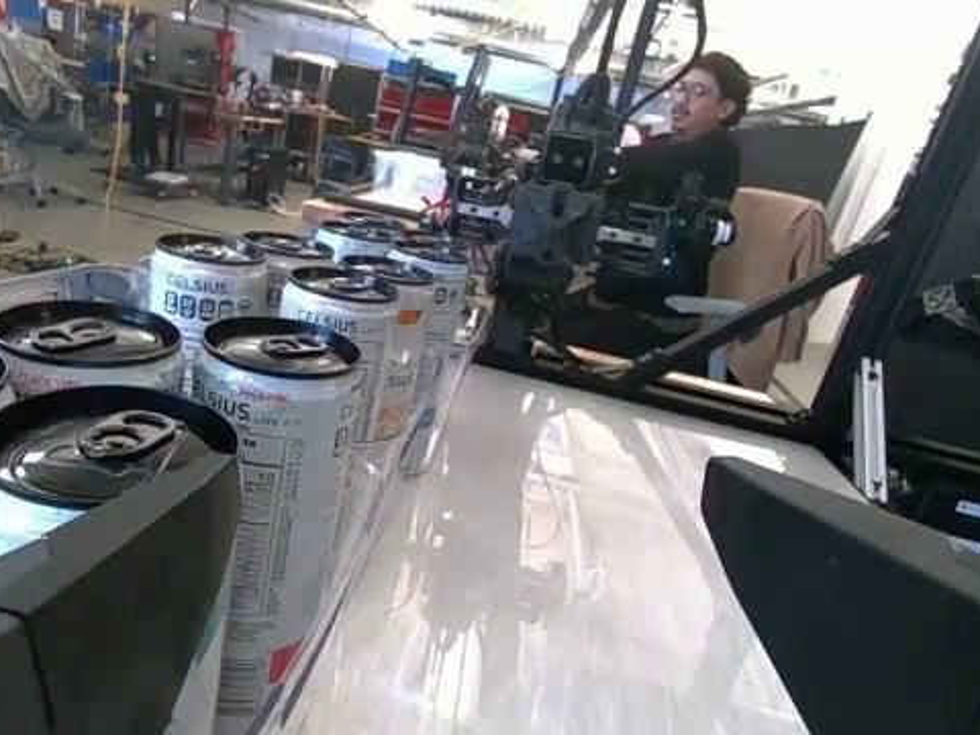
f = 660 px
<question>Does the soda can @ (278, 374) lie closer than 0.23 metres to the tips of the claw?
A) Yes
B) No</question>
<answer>A</answer>
